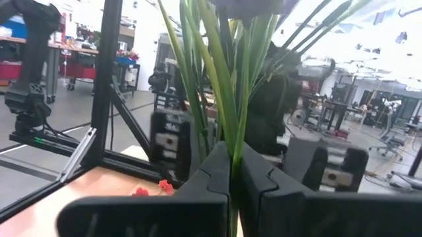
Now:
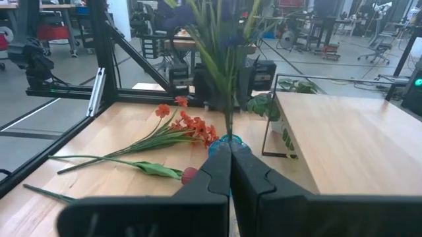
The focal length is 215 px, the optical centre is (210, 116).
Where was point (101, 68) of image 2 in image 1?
[93, 129]
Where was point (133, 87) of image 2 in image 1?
[124, 150]
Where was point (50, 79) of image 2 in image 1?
[40, 127]
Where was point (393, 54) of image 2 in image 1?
[408, 152]
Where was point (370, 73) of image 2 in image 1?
[383, 167]
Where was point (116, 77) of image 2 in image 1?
[107, 139]
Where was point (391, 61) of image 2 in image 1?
[404, 158]
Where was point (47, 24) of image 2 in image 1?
[80, 64]
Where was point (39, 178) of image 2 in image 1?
out of view
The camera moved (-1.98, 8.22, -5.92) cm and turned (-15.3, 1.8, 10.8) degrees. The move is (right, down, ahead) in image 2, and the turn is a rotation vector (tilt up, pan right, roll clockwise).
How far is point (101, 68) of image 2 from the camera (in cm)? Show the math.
Same point in image 1: (93, 129)
Lens distortion: small
Without the rotation = (93, 129) rotated by (15.3, -1.8, -10.8) degrees = (83, 94)
Shift in y = 94 - 68 = 26 px
Pixels from centre = 94 - 116 = -22 px
Depth = (focal length * move down - pixels from centre * move ahead) / shift = (215 * 8.22 - (-22) * (-5.92)) / 26 = (1767.3 - 130.24) / 26 = 1637.06 / 26 = 63.0 cm
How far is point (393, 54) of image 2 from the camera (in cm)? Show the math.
Same point in image 1: (408, 152)
Lens distortion: small
Without the rotation = (408, 152) rotated by (15.3, -1.8, -10.8) degrees = (396, 58)
Shift in y = 58 - 54 = 4 px, too small to triangulate
Estimated depth: about 355.4 cm
